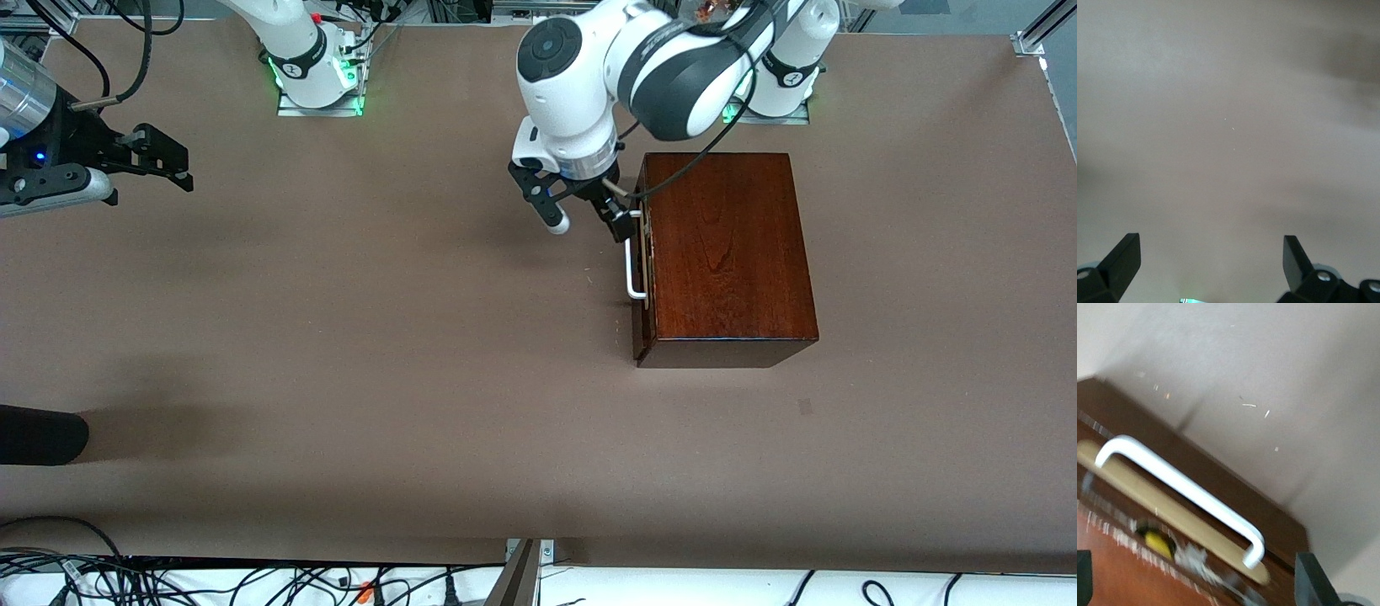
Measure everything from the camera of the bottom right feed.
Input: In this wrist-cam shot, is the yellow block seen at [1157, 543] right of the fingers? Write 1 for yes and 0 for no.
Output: 0
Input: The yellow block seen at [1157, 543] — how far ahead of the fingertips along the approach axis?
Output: Roughly 9.9 centimetres ahead of the tips.
